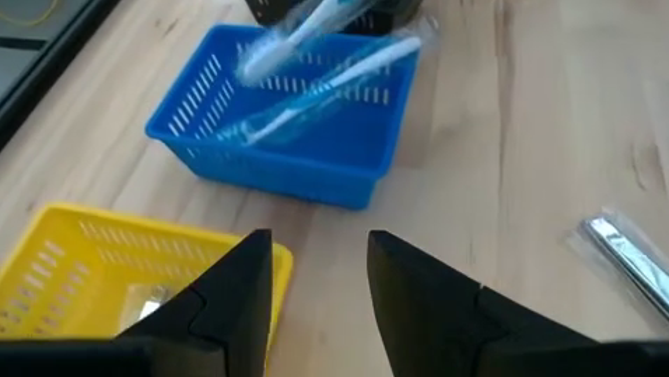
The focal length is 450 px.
How far to go forward till I'm level with the yellow tray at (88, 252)?
a: 15.0 centimetres
b: 7.1 centimetres
a
In which lateral direction, left or right, does the yellow tray sit relative to the gripper?
a: right
b: left
b
